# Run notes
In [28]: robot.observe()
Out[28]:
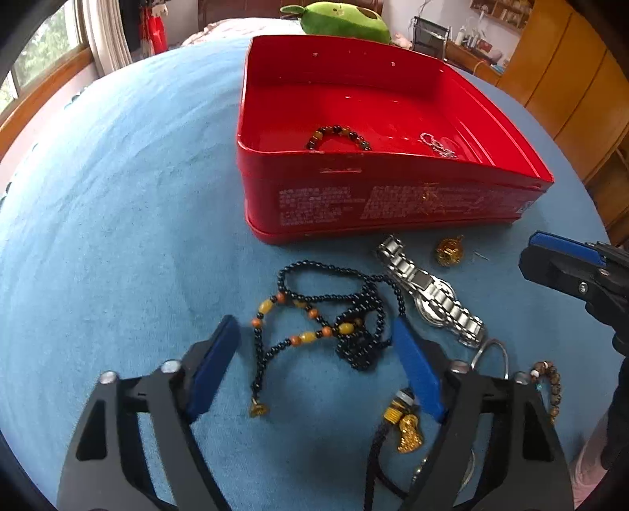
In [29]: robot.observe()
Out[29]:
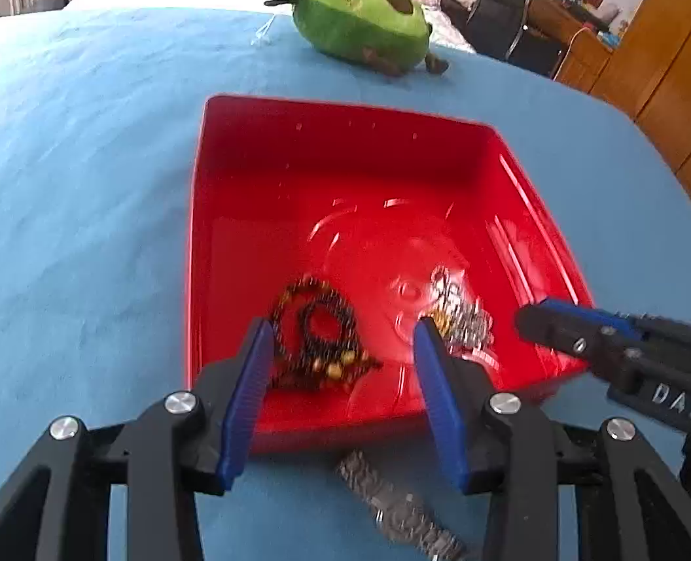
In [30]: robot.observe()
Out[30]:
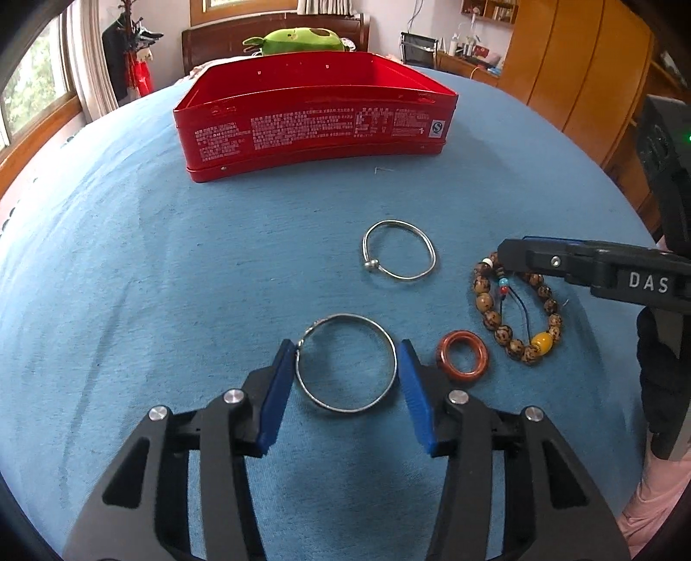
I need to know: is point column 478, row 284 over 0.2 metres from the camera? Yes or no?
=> no
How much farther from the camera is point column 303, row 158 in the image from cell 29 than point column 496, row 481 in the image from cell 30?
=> 0.226 metres
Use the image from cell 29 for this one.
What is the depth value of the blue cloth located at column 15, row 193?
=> 0.236 metres
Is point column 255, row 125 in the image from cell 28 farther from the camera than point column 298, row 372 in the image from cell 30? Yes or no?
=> yes
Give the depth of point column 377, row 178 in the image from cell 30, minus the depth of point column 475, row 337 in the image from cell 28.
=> 0.088 metres
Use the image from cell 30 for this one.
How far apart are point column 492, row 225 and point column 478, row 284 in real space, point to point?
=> 0.072 metres
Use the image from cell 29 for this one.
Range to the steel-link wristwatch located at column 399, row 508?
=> 0.199 metres
